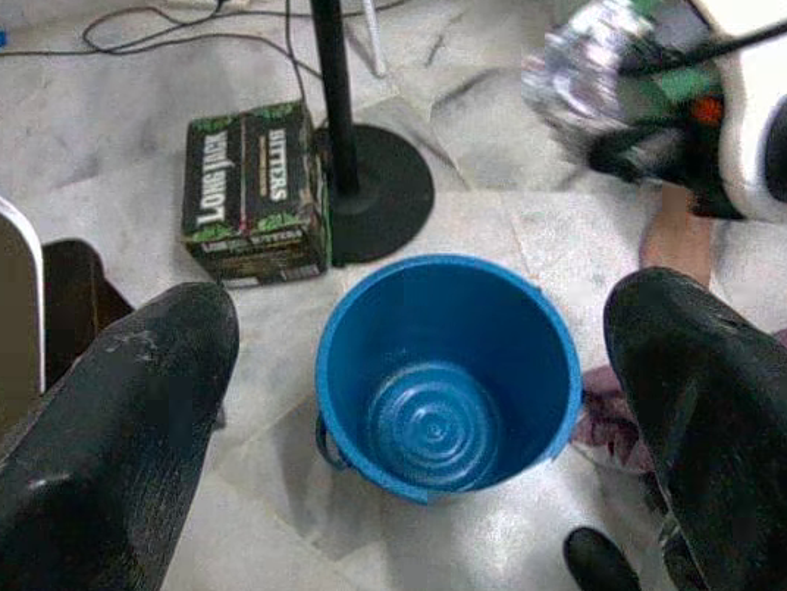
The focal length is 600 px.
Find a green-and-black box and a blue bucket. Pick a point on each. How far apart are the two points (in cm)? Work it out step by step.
Green-and-black box: pixel (254, 219), depth ≈ 81.3 cm
Blue bucket: pixel (447, 366), depth ≈ 84.2 cm
Gap in the image plane ≈ 33.4 cm
Depth gap = 84.2 - 81.3 = 2.9 cm
Straight-line distance = √(gap in the image plane² + depth gap²) = √(33.4² + 2.9²) = 33.5 cm
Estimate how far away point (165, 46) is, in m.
1.178
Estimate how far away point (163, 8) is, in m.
1.231
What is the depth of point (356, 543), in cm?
75.8
